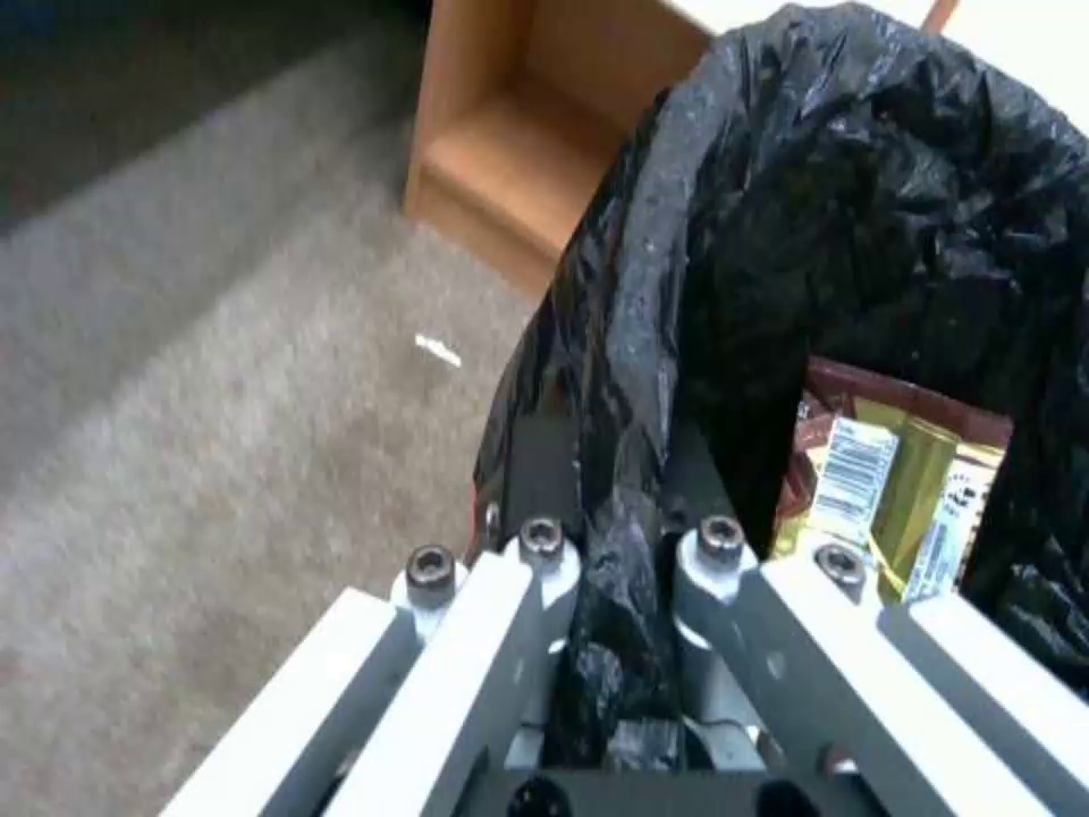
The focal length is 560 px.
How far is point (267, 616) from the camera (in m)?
0.368
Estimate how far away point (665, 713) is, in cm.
8.7
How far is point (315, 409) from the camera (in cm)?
46.4
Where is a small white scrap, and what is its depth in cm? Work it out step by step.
Location: (437, 352)
Opposite edges: (414, 336), (461, 361)
Size in pixels = √((461 − 414)² + (361 − 336)²) = 53 px
Physical size ≈ 4.9 cm
Depth = focal length × physical size ÷ size in pixels = 560 × 4.9 ÷ 53 = 51.8 cm
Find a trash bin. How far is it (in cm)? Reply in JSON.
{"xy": [862, 193], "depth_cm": 17.3}
